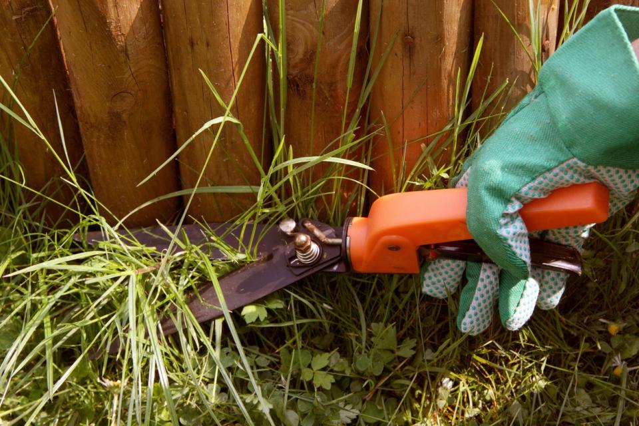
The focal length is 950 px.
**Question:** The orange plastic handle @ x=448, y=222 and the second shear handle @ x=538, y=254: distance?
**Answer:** That's roughly 5.9cm.

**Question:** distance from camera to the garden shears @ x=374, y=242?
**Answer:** Its depth is about 57.5cm.

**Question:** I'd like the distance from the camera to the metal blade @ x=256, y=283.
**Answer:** The metal blade @ x=256, y=283 sits about 61.4cm away.

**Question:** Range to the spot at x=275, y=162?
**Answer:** It's about 62.8cm away.

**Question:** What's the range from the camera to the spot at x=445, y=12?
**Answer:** It's roughly 58.7cm from the lens.

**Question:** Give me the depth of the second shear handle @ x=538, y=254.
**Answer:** 56.0cm from the camera.

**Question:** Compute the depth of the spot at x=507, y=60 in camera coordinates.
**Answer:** Close to 60.6cm.

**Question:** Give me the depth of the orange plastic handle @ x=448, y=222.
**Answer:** That's 54.8cm.

